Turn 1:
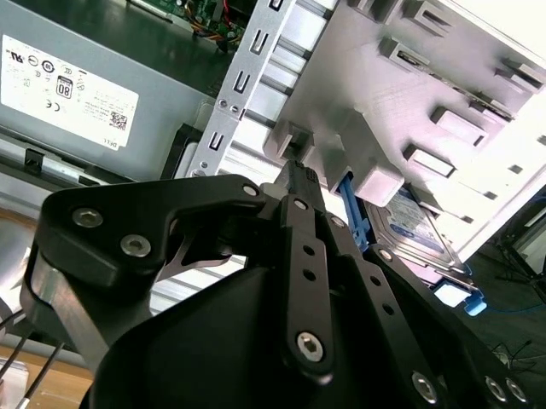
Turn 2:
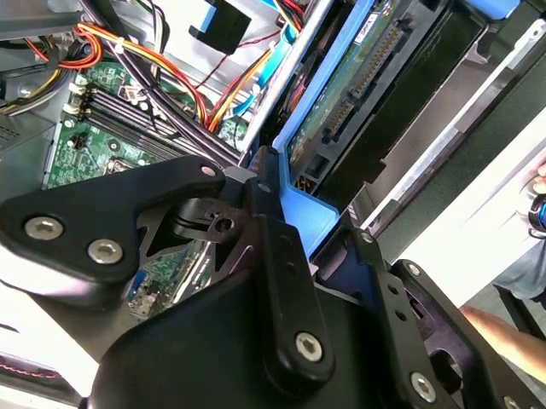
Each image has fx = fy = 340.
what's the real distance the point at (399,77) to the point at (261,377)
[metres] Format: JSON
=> {"answer_m": 0.121}
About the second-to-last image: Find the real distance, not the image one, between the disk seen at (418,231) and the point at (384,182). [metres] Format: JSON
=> {"answer_m": 0.097}
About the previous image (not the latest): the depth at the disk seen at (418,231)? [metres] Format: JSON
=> {"answer_m": 0.309}
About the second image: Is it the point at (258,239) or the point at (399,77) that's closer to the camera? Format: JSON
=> {"answer": "point at (258,239)"}
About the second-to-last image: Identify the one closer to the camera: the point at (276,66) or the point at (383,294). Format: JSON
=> {"answer": "point at (383,294)"}
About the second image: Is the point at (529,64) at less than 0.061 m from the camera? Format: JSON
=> {"answer": false}
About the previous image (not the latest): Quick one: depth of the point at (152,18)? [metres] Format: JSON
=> {"answer_m": 0.297}
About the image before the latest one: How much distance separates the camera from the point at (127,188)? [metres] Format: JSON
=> {"answer_m": 0.090}
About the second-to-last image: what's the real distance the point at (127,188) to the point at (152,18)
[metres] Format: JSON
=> {"answer_m": 0.271}
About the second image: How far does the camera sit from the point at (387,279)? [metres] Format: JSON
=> {"answer_m": 0.102}
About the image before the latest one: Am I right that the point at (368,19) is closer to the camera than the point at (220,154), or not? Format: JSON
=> {"answer": false}
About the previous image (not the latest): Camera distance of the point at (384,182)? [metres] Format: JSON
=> {"answer_m": 0.239}
